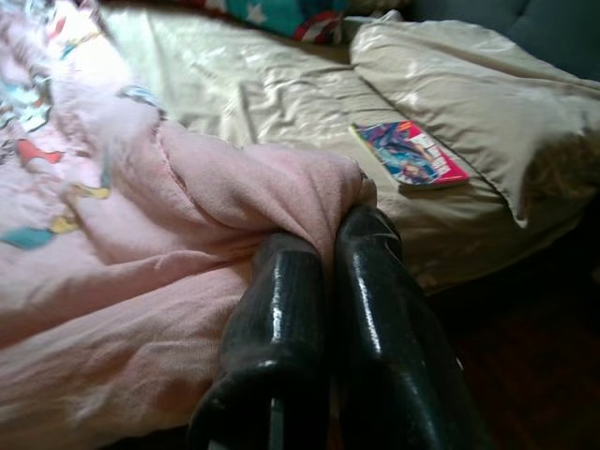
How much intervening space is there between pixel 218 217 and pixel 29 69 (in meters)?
0.797

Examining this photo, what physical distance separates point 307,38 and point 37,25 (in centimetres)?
64.5

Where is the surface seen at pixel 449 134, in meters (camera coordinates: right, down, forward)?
(0.309, -0.181, 0.762)

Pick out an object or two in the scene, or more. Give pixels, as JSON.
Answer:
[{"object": "pink blanket", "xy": [141, 244]}]

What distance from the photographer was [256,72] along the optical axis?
0.924m

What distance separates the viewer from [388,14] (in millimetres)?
1207

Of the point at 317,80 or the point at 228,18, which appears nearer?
the point at 317,80

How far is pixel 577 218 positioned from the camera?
0.812m

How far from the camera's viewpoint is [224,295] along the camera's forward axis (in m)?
0.102

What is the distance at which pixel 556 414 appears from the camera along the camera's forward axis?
3.007ft

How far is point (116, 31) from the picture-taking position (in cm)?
95.8

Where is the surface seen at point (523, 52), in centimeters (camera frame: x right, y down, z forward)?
(56.0, -42.5, 92.2)

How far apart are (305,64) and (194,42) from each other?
0.294 metres

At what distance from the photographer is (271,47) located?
104.3cm

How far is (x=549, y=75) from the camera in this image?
32.54 inches

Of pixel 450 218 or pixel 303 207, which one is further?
pixel 450 218

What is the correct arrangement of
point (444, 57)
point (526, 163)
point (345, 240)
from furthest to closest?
point (444, 57) > point (526, 163) > point (345, 240)

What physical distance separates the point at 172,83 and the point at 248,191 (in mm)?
826
